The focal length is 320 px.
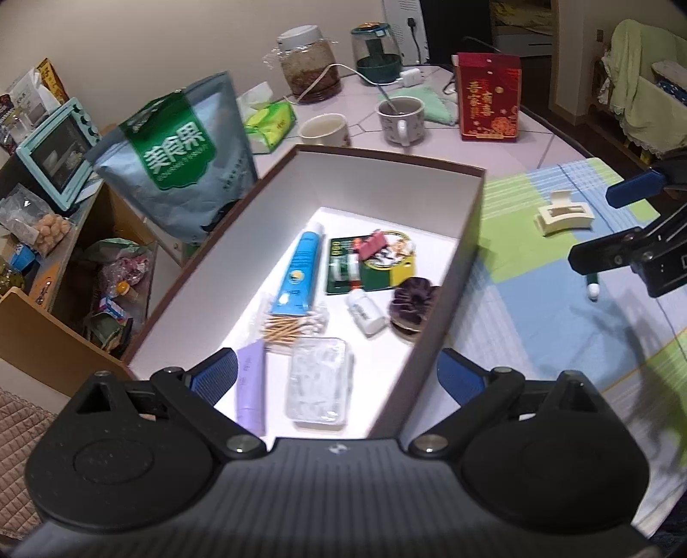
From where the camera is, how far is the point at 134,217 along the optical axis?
1.014 metres

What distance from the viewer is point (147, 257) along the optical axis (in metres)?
1.049

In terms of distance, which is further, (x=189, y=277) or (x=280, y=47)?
(x=280, y=47)

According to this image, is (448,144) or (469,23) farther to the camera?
(469,23)

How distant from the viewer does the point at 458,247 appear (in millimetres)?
244

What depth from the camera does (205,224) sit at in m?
0.376

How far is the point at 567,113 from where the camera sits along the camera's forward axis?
160.2 centimetres

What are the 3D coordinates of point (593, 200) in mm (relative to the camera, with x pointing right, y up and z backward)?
(390, 111, -366)

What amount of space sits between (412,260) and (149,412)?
341mm

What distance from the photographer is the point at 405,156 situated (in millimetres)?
328

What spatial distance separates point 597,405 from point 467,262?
0.854 ft

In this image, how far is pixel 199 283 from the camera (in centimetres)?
33.0

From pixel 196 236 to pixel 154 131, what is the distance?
146 millimetres

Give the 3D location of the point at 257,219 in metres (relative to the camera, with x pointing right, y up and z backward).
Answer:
(-0.099, 0.066, -0.381)

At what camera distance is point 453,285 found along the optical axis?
268 millimetres

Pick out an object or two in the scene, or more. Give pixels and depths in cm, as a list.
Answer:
- brown box (468, 223): 26.0 cm

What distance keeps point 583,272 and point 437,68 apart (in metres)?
0.851

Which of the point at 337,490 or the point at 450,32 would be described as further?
the point at 450,32
